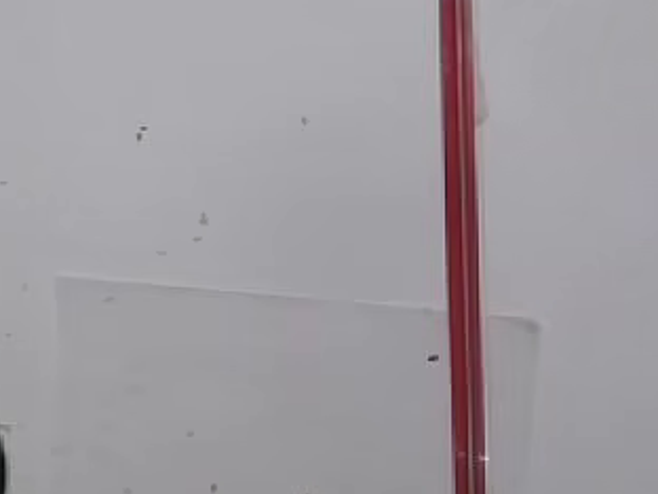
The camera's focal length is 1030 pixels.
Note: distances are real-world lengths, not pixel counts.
Going straight from point column 22, row 15 to point column 557, row 321 covers 0.199 m.
In this image, the depth of point column 146, row 355 is roughly 0.343 m.
Point column 443, row 410 appears at a camera distance of 0.343 m.
Point column 618, row 3 lies at roughly 0.324 m from the camera.
From the viewpoint of this photo, point column 121, row 222 is 0.337 m away.
By my estimate, point column 557, row 321 is 0.338 m from the camera.
In camera coordinates, point column 9, row 165 has a depth of 0.335 m.
